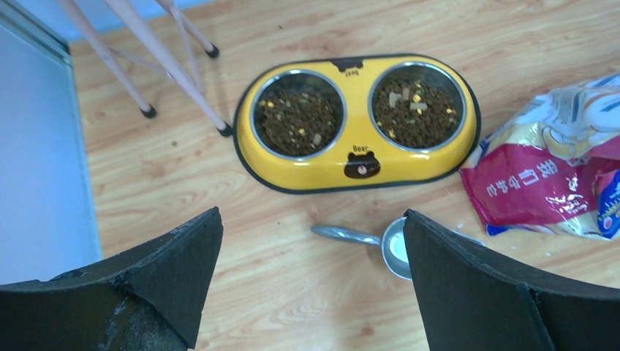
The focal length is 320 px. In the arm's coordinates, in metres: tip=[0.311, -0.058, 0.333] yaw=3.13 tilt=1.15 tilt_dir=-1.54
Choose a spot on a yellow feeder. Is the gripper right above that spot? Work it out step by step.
Yellow feeder: pixel (365, 161)
Where the gripper would land: (329, 246)
Offset right in the image ~ 0.050 m
Offset up in the image ~ 0.114 m
Image right, in the arm's axes = (cos(yaw), sin(yaw)) = (cos(3.13), sin(3.13)) = (-1.000, 0.012)
Image up, in the arm's axes = (-sin(yaw), cos(yaw)) = (-0.012, -1.000)
Move = offset right * image right + offset up * image up = 0.050 * (-1.000, 0.012) + 0.114 * (-0.012, -1.000) = (-0.051, -0.113) m
Target = tip + move = (0.311, -0.058) + (-0.051, -0.113) = (0.260, -0.171) m
Distance to move = sqrt((-0.051)**2 + (-0.113)**2) = 0.124 m
Lined up (within 0.02 m)? 0.124 >= 0.02, so no
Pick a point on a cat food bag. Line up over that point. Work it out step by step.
Cat food bag: pixel (539, 171)
Where the gripper would land: (329, 246)
Offset right in the image ~ 0.229 m
Offset up in the image ~ 0.076 m
Image right, in the arm's axes = (cos(yaw), sin(yaw)) = (cos(3.13), sin(3.13)) = (-1.000, 0.012)
Image up, in the arm's axes = (-sin(yaw), cos(yaw)) = (-0.012, -1.000)
Move = offset right * image right + offset up * image up = 0.229 * (-1.000, 0.012) + 0.076 * (-0.012, -1.000) = (-0.230, -0.073) m
Target = tip + move = (0.311, -0.058) + (-0.230, -0.073) = (0.081, -0.131) m
Distance to move = sqrt((-0.230)**2 + (-0.073)**2) = 0.241 m
Already lined up (within 0.02 m)? 0.241 >= 0.02, so no
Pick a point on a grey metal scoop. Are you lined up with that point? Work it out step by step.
Grey metal scoop: pixel (392, 241)
Where the gripper would land: (329, 246)
Offset right in the image ~ 0.089 m
Offset up in the image ~ 0.008 m
Image right, in the arm's axes = (cos(yaw), sin(yaw)) = (cos(3.13), sin(3.13)) = (-1.000, 0.012)
Image up, in the arm's axes = (-sin(yaw), cos(yaw)) = (-0.012, -1.000)
Move = offset right * image right + offset up * image up = 0.089 * (-1.000, 0.012) + 0.008 * (-0.012, -1.000) = (-0.089, -0.007) m
Target = tip + move = (0.311, -0.058) + (-0.089, -0.007) = (0.222, -0.065) m
Distance to move = sqrt((-0.089)**2 + (-0.007)**2) = 0.089 m
Lined up (within 0.02 m)? 0.089 >= 0.02, so no
